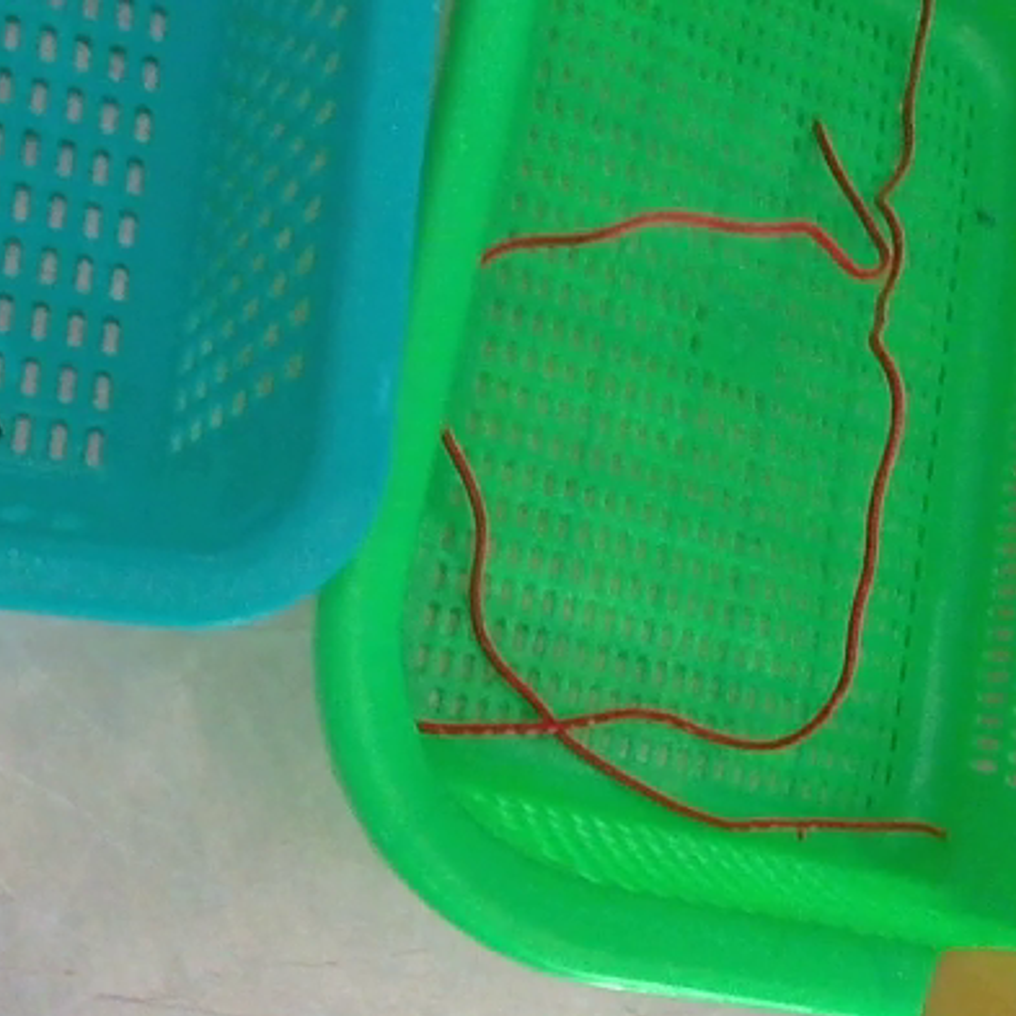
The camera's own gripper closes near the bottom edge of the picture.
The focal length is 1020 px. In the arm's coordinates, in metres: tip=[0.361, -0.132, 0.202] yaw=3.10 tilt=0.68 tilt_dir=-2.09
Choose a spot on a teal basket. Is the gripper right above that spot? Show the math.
Teal basket: at (109, 559)
Where the gripper would land: (165, 858)
Offset right in the picture ≈ -0.022 m
Offset up in the picture ≈ 0.055 m
Picture right, in the arm's axes = (cos(yaw), sin(yaw)) = (cos(3.10), sin(3.10)) = (-0.999, 0.042)
Picture up, in the arm's axes = (-sin(yaw), cos(yaw)) = (-0.042, -0.999)
Move = offset right × picture right + offset up × picture up = -0.022 × (-0.999, 0.042) + 0.055 × (-0.042, -0.999) = (0.020, -0.056) m
New position = tip + move = (0.361, -0.132) + (0.020, -0.056) = (0.381, -0.188) m
Length of the move = √(0.020² + (-0.056)²) = 0.059 m
Lined up (within 0.02 m)? 0.059 ≥ 0.02, so no
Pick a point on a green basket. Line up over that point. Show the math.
Green basket: at (626, 908)
Where the gripper would land: (165, 858)
Offset right in the picture ≈ 0.078 m
Offset up in the picture ≈ -0.006 m
Picture right, in the arm's axes = (cos(yaw), sin(yaw)) = (cos(3.10), sin(3.10)) = (-0.999, 0.042)
Picture up, in the arm's axes = (-sin(yaw), cos(yaw)) = (-0.042, -0.999)
Move = offset right × picture right + offset up × picture up = 0.078 × (-0.999, 0.042) + (-0.006) × (-0.042, -0.999) = (-0.078, 0.009) m
New position = tip + move = (0.361, -0.132) + (-0.078, 0.009) = (0.283, -0.123) m
Length of the move = √((-0.078)² + 0.009²) = 0.079 m
Lined up to begin with (within 0.02 m)? 0.079 ≥ 0.02, so no
